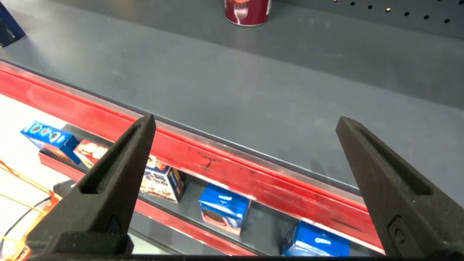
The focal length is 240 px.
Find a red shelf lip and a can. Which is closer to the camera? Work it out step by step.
Red shelf lip: at (295, 194), depth ≈ 23.2 cm
Can: at (247, 11), depth ≈ 32.9 cm
Compare the depths: 23.2 < 32.9
Closer to the camera: red shelf lip
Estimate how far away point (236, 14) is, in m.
0.334
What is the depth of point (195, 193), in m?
0.602
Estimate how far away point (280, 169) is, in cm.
22.7
